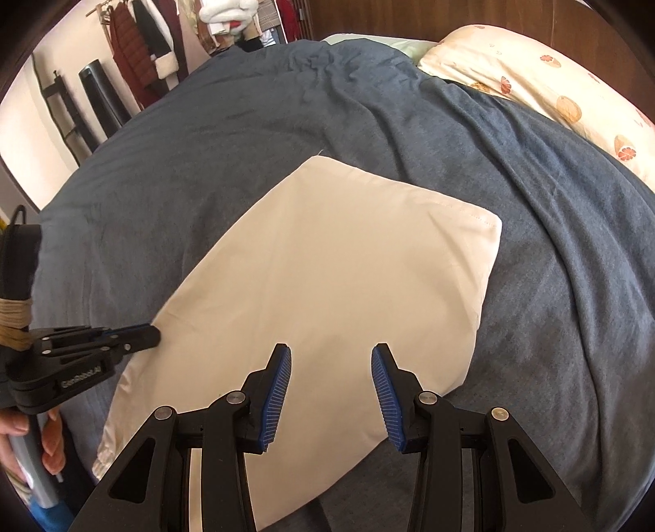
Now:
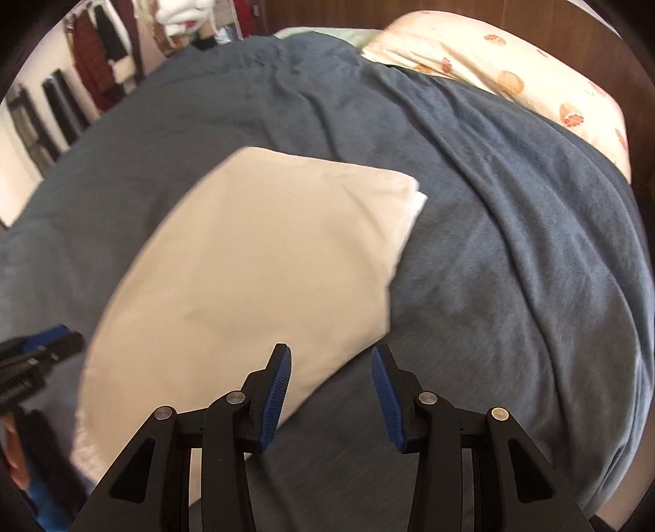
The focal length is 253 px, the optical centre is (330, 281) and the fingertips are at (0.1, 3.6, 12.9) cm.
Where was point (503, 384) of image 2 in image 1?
[558, 434]
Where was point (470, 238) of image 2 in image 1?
[541, 282]
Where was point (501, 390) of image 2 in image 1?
[556, 440]
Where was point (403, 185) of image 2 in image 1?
[490, 224]
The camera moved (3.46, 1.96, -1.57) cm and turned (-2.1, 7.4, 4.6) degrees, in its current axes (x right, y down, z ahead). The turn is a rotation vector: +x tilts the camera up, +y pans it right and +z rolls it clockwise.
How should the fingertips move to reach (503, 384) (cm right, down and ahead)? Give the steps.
In image 1: (558, 434)
Lens distortion: too large to triangulate
Depth ≈ 14.1 cm
Right of the camera ≈ 12.6 cm
Down from the camera ≈ 7.5 cm
From the fingertips = (right, down, depth) − fingertips = (12.6, 7.5, 14.1) − (0.1, 3.6, 12.9) = (12.5, 3.9, 1.2) cm
If I closed now, would that point be between the fingertips? no
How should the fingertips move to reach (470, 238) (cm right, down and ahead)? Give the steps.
In image 1: (541, 282)
Lens distortion: too large to triangulate
Depth ≈ 20.3 cm
Right of the camera ≈ 12.8 cm
Down from the camera ≈ -3.9 cm
From the fingertips = (right, down, depth) − fingertips = (12.8, -3.9, 20.3) − (0.1, 3.6, 12.9) = (12.7, -7.5, 7.4) cm
If I closed now, would that point be between the fingertips? no
